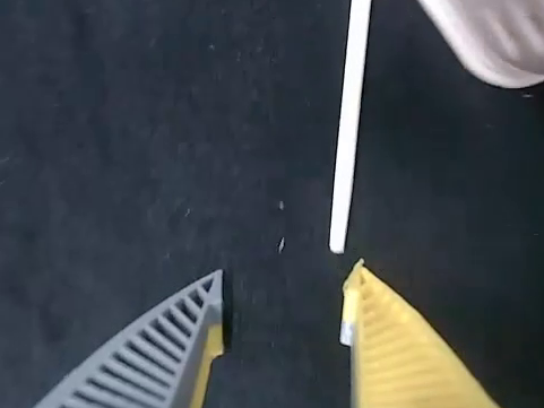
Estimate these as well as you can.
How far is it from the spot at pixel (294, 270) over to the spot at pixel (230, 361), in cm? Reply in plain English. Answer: The direct distance between the spot at pixel (294, 270) and the spot at pixel (230, 361) works out to 4.3cm.
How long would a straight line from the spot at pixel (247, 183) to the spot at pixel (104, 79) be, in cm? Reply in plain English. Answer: The actual distance between the spot at pixel (247, 183) and the spot at pixel (104, 79) is close to 6.0cm.
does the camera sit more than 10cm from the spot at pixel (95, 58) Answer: yes
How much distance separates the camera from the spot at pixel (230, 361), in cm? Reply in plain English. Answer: Seen from the camera, the spot at pixel (230, 361) lies at a depth of 19.2cm.
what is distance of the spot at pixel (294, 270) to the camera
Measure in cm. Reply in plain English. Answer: In camera coordinates, the spot at pixel (294, 270) has a depth of 18.4cm.
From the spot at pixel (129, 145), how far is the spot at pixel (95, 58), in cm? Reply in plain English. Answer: Measured in 3D, the distance from the spot at pixel (129, 145) to the spot at pixel (95, 58) is 3.1cm.
